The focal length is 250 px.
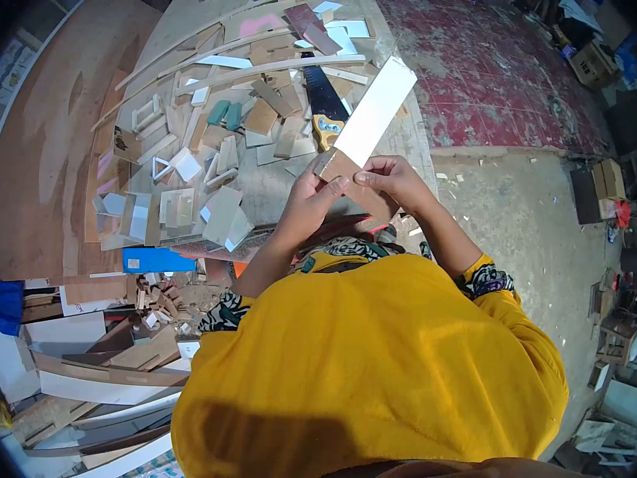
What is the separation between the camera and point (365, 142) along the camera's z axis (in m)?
0.33

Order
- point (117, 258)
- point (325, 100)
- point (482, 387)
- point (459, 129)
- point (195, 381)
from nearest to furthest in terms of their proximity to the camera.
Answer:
point (482, 387) → point (195, 381) → point (325, 100) → point (117, 258) → point (459, 129)

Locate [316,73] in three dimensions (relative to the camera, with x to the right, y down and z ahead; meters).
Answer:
(-0.010, -0.486, 0.602)

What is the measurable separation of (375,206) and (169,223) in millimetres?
535

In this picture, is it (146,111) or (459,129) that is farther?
(459,129)

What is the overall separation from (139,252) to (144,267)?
0.10 metres

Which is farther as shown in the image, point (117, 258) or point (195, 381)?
point (117, 258)

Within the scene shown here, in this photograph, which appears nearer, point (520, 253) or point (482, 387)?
point (482, 387)

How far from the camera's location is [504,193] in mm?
1226

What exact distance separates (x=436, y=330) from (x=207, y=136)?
72.1 centimetres

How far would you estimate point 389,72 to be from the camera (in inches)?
10.95

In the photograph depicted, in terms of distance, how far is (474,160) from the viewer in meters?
1.23

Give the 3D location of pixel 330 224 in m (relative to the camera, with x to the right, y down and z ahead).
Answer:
(0.034, -0.042, 0.699)

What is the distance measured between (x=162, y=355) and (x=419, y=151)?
5.329ft

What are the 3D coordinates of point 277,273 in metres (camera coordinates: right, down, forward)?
(-0.059, 0.049, 0.344)

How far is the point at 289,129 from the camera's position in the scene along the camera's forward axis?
595mm

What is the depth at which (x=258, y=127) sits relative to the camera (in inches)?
23.87

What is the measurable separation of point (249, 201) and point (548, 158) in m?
1.99

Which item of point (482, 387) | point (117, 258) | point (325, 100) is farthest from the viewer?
point (117, 258)

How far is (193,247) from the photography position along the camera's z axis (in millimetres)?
701

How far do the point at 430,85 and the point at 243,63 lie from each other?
1141 millimetres

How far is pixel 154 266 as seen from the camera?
118.2 cm

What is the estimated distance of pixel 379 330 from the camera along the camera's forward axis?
205 millimetres
